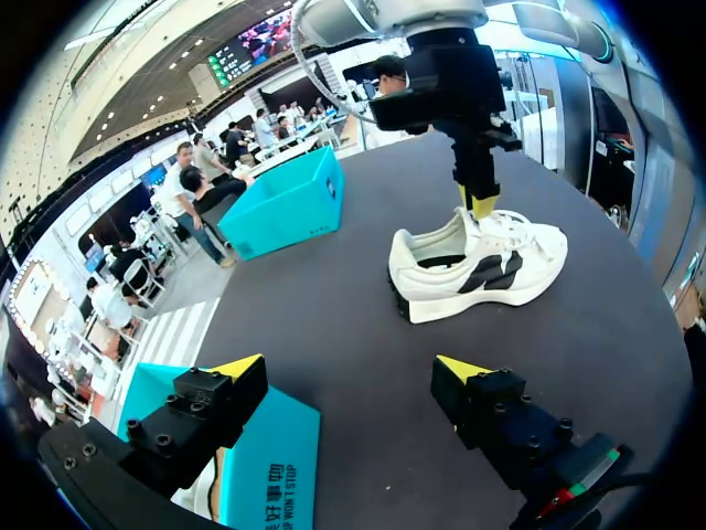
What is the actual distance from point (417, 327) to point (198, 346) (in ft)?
6.809

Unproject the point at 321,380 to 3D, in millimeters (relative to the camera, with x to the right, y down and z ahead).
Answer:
(-41, 153, 298)

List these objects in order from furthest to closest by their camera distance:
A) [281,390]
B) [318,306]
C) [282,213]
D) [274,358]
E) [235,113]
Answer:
[235,113], [282,213], [318,306], [274,358], [281,390]

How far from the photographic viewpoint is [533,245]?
236mm

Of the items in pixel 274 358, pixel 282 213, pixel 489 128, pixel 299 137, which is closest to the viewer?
pixel 489 128

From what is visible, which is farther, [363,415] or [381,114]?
[363,415]

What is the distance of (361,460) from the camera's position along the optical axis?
0.201 meters

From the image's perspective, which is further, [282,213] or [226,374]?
[282,213]

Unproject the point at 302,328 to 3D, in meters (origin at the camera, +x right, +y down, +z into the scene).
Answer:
(-0.081, 0.097, 0.379)

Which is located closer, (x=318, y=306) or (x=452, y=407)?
(x=452, y=407)

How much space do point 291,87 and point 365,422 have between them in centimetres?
771.3

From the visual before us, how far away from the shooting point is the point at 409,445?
19.8 cm

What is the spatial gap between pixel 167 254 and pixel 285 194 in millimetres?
5248

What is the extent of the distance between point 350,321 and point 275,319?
0.156 meters

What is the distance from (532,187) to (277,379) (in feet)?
2.228

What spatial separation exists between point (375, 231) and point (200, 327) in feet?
6.962

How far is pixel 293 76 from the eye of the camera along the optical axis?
5.143 metres

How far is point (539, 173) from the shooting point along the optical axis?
1.446 ft

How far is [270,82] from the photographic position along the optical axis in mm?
5200

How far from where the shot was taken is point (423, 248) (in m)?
0.309

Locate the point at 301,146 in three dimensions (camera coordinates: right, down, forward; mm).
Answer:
(-524, -1327, 2205)

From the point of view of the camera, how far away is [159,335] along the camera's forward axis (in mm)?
2098

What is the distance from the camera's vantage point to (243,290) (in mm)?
528
